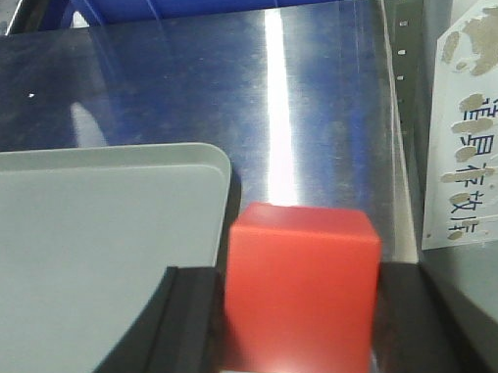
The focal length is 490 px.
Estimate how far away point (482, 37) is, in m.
0.756
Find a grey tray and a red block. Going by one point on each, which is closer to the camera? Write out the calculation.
Grey tray: pixel (86, 226), depth ≈ 36.1 cm
Red block: pixel (302, 263), depth ≈ 10.2 cm
Compare the depths: 10.2 < 36.1
Closer: red block
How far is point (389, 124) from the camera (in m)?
0.388
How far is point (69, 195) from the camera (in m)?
0.382
